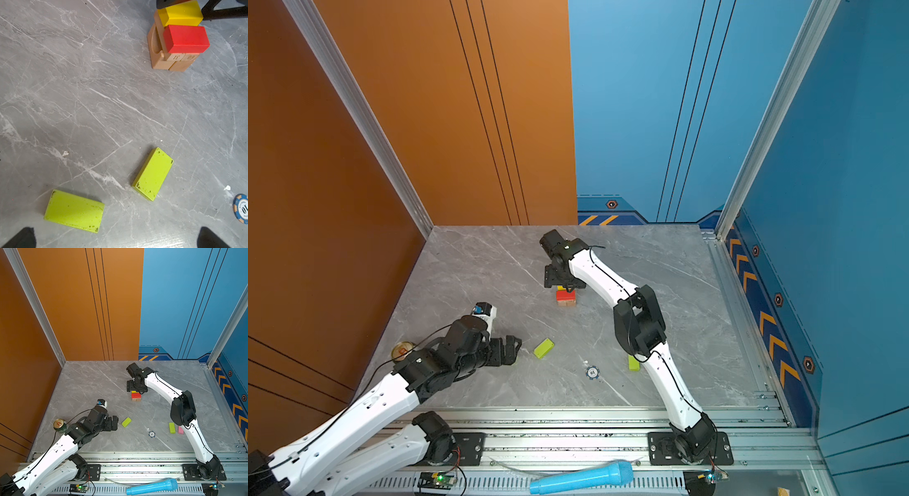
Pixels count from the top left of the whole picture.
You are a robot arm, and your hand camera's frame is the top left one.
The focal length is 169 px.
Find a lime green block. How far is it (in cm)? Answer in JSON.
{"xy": [74, 211], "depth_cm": 18.6}
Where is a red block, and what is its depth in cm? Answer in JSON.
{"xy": [186, 38], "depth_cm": 22.5}
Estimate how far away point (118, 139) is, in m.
0.233
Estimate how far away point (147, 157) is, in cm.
23.9
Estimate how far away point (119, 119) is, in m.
0.240
